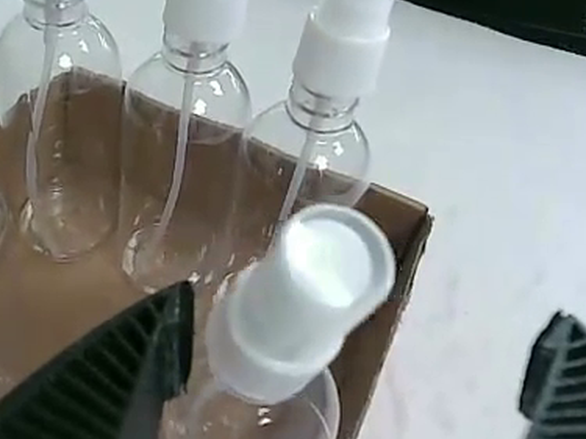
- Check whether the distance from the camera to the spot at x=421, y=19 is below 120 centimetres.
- Yes
